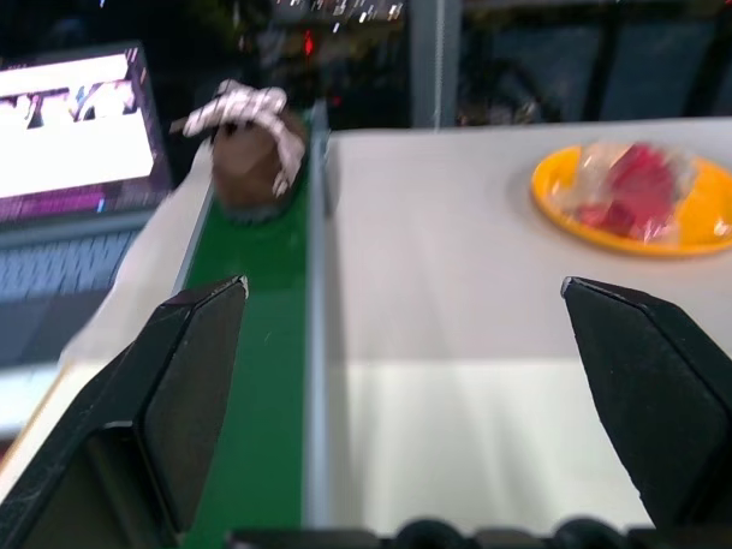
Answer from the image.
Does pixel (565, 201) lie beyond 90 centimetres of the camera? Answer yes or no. no
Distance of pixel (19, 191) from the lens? approx. 56 centimetres
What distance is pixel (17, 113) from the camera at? approx. 53 centimetres
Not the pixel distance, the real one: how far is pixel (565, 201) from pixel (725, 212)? approx. 13 centimetres
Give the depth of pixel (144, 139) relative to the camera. approx. 55 centimetres
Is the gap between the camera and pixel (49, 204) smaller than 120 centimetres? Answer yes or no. yes
